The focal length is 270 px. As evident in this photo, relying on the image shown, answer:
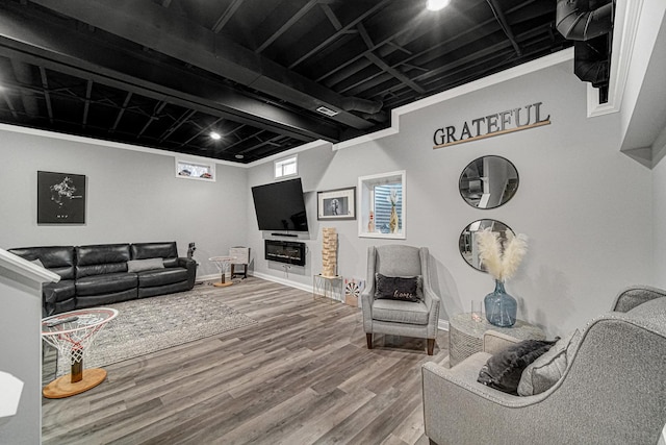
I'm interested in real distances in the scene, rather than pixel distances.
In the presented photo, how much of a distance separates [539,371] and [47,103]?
6.38 meters

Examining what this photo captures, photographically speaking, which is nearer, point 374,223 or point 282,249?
point 374,223

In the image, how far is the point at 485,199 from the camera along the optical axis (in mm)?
3174

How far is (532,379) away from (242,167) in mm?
7393

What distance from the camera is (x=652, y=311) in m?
1.05

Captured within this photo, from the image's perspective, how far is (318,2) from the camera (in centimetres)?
216

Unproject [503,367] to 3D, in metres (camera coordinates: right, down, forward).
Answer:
(0.84, 0.71, 1.32)

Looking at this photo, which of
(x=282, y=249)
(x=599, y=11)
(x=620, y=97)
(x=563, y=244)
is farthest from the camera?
(x=282, y=249)

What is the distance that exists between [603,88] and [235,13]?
3.31m

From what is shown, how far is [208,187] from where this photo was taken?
678cm

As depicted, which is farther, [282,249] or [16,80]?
[282,249]

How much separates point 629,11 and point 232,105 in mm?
3516

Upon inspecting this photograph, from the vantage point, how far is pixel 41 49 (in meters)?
2.29

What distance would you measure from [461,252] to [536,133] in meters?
1.51

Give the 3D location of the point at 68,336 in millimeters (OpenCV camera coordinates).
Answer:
(-2278, 976, 2309)

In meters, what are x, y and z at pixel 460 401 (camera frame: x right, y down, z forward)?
(0.65, 0.91, 1.37)

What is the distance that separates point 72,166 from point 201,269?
3148 mm

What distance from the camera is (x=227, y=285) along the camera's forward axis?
605 centimetres

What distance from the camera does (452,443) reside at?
143 cm

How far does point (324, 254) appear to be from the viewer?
16.2 ft

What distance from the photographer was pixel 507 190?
302 centimetres

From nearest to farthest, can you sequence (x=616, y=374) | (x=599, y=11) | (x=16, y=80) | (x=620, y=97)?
(x=616, y=374), (x=599, y=11), (x=620, y=97), (x=16, y=80)

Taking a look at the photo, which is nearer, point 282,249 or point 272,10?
point 272,10
